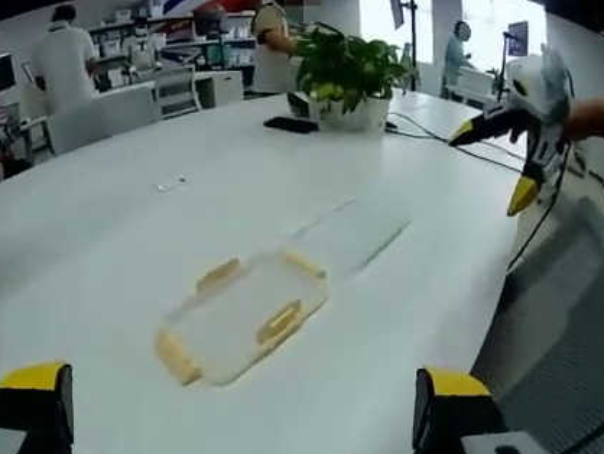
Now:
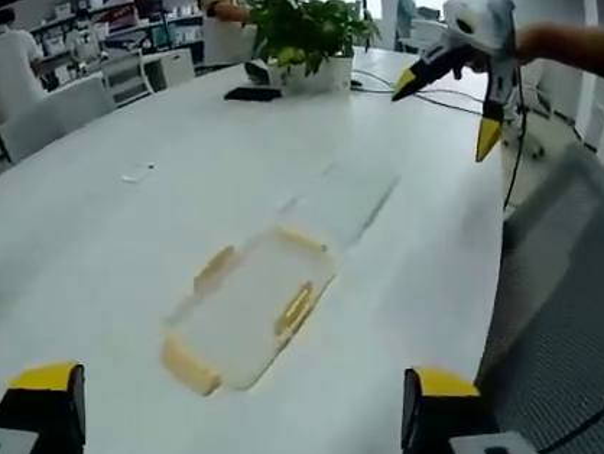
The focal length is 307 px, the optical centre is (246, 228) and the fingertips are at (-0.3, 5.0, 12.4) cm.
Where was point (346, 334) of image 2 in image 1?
[325, 353]
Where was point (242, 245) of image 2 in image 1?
[247, 259]
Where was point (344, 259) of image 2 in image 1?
[339, 287]
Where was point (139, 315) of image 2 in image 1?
[143, 307]
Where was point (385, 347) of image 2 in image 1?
[361, 370]
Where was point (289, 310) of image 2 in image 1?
[273, 322]
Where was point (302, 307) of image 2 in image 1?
[288, 322]
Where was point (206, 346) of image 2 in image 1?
[195, 343]
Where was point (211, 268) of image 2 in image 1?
[216, 274]
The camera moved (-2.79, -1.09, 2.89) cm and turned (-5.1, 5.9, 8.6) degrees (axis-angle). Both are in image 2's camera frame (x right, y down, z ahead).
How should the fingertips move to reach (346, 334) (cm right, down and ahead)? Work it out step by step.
Same point in image 1: (325, 353)
Lens distortion: large, but it mostly cancels out here
Without the rotation = (325, 353) rotated by (5.1, -5.9, -8.6) degrees = (305, 310)
Disparity in x = 305 - 346 = -41 px
Pixels from centre = 305 - 246 = 59 px
Depth = (focal length × move right - pixels from centre × move ahead) / disparity = (307 × (-2.79) - 59 × 2.89) / (-41) = (-856.53 - 170.51) / (-41) = -1027.04 / (-41) = 25.0 cm
Right of the camera ≈ 8.8 cm
Down from the camera ≈ 9.4 cm
From the fingertips = (right, down, depth) - fingertips = (8.8, 9.4, 25.0) - (-0.3, 5.0, 12.4) = (9.1, 4.4, 12.6) cm
Between the fingers? no
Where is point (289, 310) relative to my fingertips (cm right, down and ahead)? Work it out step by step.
Same point in image 1: (273, 322)
Lens distortion: small
Without the rotation = (273, 322) rotated by (5.1, -5.9, -8.6) degrees = (253, 290)
Disparity in x = 253 - 289 = -36 px
Pixels from centre = 253 - 246 = 7 px
Depth = (focal length × move right - pixels from centre × move ahead) / disparity = (307 × (-2.79) - 7 × 2.89) / (-36) = (-856.53 - 20.23) / (-36) = -876.76 / (-36) = 24.4 cm
Right of the camera ≈ 3.5 cm
Down from the camera ≈ 6.7 cm
From the fingertips = (right, down, depth) - fingertips = (3.5, 6.7, 24.4) - (-0.3, 5.0, 12.4) = (3.8, 1.7, 12.0) cm
Between the fingers? no
